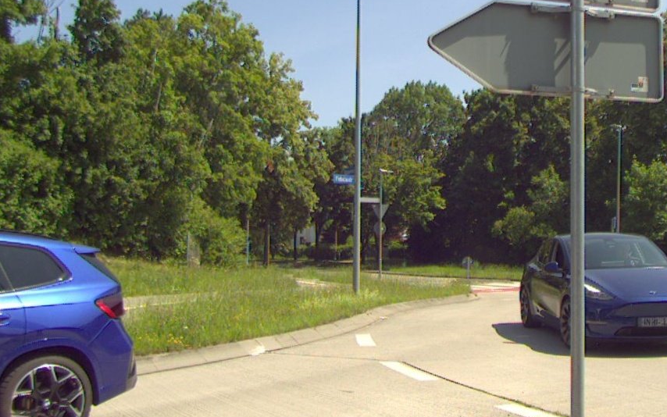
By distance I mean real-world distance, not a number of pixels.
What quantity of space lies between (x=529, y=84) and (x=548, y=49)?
10.7 inches

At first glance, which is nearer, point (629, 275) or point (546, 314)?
point (629, 275)

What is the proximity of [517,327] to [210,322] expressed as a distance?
5.02 metres

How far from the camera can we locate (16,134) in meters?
22.9

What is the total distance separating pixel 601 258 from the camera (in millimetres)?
11820

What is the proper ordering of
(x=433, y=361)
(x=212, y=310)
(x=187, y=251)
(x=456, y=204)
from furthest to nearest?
(x=456, y=204)
(x=187, y=251)
(x=212, y=310)
(x=433, y=361)

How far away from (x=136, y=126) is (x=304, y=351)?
58.8ft

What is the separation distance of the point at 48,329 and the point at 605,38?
14.1ft

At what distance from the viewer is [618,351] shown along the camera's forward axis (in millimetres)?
9643

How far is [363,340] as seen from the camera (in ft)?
37.1

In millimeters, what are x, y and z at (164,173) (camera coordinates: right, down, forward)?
(-5877, -1156, 27244)

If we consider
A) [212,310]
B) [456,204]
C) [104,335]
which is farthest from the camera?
[456,204]

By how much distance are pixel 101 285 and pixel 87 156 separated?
2036cm

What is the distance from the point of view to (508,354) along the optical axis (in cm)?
973

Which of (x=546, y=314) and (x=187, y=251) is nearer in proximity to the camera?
(x=546, y=314)

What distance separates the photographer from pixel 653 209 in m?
47.7

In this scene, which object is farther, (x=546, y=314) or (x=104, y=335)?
(x=546, y=314)

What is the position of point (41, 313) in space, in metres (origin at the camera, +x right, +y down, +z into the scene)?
(-2.13, 0.74, 5.70)

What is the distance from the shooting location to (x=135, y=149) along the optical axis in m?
26.5

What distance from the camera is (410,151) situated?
71.6 meters

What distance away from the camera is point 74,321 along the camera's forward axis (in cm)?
585

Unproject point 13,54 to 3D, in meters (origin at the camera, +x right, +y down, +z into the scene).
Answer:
(-9.73, -4.52, 24.07)

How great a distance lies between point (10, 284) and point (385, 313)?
927 centimetres
